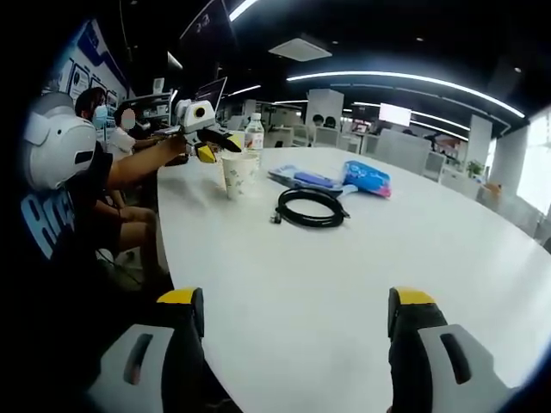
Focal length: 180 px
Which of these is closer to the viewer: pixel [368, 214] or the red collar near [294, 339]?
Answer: Red collar not found
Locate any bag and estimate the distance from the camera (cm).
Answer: [366, 178], 43 centimetres
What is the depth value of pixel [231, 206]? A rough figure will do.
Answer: 32 centimetres
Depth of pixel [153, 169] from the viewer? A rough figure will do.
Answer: 35 centimetres
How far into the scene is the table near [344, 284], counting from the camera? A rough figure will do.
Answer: 19 centimetres
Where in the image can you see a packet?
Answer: [306, 179]
